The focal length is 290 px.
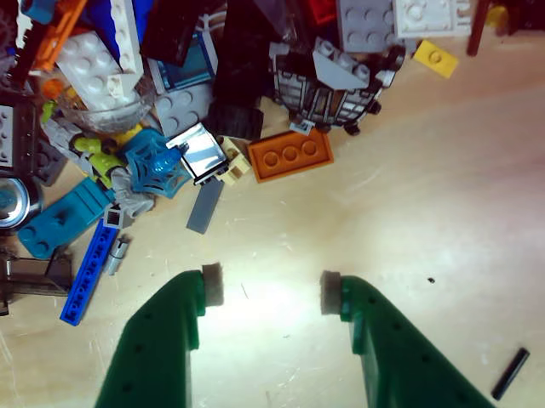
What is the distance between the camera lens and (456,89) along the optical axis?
0.155 metres

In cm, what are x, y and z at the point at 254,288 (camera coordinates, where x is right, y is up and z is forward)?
(-1.0, -4.7, 17.3)

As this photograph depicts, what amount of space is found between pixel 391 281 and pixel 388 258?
1.4cm

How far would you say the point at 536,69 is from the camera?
0.498 feet

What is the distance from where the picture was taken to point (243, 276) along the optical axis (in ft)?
0.564

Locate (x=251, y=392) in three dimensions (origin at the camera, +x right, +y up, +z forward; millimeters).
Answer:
(-12, -113, 182)

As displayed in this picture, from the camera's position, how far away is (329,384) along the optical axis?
0.180 metres

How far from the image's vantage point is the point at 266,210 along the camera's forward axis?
16.7 cm

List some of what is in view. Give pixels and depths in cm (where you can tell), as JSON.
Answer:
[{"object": "long blue beam", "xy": [88, 270], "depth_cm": 16.2}, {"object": "orange plate", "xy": [290, 154]}, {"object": "grey flat tile", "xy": [204, 206], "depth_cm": 16.3}]

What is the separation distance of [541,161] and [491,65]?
5.7 cm

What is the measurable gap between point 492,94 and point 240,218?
0.490 feet

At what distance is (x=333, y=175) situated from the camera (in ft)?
0.535

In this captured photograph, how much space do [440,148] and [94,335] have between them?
0.224m

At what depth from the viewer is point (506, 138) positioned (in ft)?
0.514

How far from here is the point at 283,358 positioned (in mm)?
178
